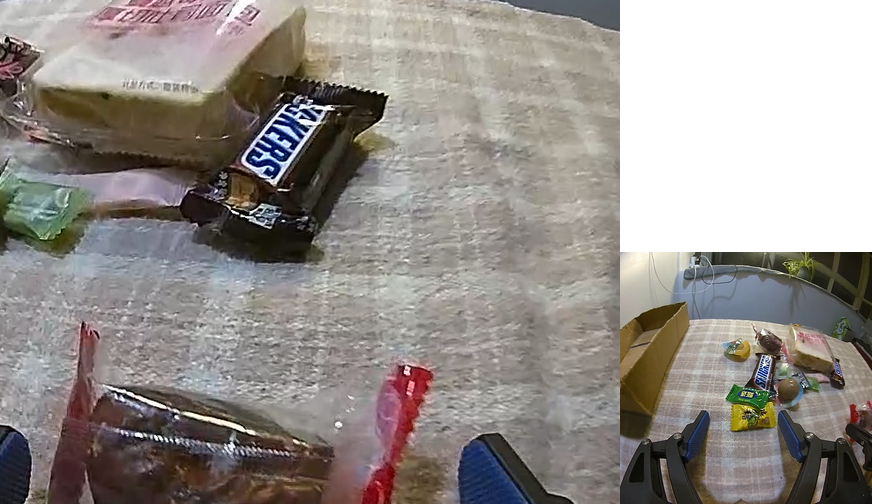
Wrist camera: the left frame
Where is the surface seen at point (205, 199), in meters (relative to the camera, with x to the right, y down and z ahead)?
(-0.032, -0.016, 0.164)

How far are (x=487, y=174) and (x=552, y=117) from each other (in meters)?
0.064

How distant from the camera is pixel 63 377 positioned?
0.427 ft

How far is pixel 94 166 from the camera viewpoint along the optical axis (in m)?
0.191

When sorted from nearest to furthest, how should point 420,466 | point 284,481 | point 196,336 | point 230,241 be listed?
point 284,481 → point 420,466 → point 196,336 → point 230,241

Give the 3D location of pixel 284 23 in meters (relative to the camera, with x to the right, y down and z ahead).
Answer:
(-0.009, -0.091, 0.204)

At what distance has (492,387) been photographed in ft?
0.437

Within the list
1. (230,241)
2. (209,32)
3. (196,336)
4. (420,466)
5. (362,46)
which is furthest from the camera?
(362,46)

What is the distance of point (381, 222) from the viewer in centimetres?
17.4

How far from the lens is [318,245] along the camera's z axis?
167mm

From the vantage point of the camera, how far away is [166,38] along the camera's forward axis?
189 millimetres

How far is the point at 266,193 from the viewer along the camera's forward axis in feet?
0.535

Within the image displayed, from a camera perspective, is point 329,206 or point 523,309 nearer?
point 523,309

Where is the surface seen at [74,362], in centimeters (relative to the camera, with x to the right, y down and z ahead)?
(-6.3, 2.9, 13.3)

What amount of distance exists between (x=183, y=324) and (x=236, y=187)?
4.8 centimetres

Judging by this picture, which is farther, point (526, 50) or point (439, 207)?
point (526, 50)

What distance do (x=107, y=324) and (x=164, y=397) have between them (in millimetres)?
57

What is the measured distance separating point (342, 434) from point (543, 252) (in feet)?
0.334

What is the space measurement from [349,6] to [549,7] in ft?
1.830

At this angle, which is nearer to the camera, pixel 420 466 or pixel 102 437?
pixel 102 437

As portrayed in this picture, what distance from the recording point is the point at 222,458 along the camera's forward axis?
8.7cm

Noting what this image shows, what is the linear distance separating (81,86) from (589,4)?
766 millimetres

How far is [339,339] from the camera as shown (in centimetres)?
14.3
